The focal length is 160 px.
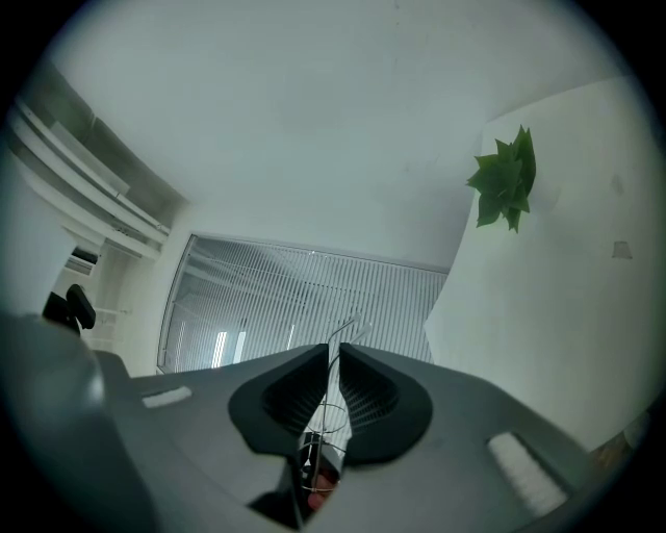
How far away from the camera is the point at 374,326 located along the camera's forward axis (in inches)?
24.92

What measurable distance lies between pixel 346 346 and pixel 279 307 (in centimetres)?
66.9

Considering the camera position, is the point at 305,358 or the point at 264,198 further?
the point at 264,198

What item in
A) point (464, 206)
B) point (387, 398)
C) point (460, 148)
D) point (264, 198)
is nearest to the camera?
point (387, 398)

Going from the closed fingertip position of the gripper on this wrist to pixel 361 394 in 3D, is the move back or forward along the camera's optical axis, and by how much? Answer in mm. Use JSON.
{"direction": "back", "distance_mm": 31}

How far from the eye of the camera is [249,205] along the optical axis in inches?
29.44

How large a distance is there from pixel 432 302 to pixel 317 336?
1.751ft

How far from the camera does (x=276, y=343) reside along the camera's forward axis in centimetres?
64.1

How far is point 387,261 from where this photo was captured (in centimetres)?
72.6

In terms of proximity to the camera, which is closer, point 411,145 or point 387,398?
point 387,398

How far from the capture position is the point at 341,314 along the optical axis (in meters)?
0.666

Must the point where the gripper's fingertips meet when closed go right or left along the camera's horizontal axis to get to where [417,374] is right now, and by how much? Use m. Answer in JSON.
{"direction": "right", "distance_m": 0.046}

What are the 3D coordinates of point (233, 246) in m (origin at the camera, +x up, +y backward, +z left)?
(0.129, -0.856, 0.601)

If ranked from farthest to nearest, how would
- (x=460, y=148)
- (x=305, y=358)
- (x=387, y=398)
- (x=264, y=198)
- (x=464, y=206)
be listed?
(x=264, y=198)
(x=464, y=206)
(x=460, y=148)
(x=305, y=358)
(x=387, y=398)

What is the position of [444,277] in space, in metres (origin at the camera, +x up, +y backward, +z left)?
(-0.048, -0.674, -0.543)

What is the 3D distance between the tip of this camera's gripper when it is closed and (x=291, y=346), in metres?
0.625

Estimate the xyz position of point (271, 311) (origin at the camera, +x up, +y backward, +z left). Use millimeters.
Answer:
(-207, -694, 290)

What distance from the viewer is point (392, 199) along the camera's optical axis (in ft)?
1.888

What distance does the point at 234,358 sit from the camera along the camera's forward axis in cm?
62.4

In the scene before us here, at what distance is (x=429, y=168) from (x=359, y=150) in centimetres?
24.8

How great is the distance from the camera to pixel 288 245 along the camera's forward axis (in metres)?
0.812

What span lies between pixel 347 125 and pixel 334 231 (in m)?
0.447

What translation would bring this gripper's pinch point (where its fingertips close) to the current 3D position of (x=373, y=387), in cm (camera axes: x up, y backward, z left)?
(-0.8, 3.9, -2.7)

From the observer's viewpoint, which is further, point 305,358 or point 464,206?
point 464,206

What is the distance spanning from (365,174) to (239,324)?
0.861 m

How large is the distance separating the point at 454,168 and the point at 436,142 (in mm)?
118

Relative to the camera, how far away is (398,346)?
0.592 m
